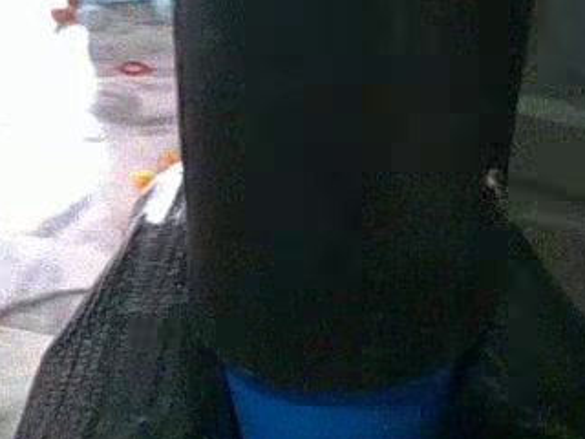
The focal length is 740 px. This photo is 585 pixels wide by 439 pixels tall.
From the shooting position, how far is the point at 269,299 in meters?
0.06

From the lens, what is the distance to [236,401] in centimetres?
6.4

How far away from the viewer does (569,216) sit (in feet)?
2.43

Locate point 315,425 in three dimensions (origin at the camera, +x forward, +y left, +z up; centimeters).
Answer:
(6.3, -0.2, -1.6)

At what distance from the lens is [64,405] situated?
63 millimetres

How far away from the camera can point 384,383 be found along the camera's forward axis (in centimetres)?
6.1

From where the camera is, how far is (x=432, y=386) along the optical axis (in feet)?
0.21

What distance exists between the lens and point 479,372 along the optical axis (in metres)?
0.06

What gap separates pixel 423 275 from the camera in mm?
59

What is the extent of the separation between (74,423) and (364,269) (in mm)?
27

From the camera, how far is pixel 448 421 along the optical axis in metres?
0.07

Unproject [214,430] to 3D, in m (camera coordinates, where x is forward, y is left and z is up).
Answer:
(0.063, 0.006, -0.017)

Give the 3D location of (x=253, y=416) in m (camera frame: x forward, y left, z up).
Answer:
(0.064, 0.003, -0.016)
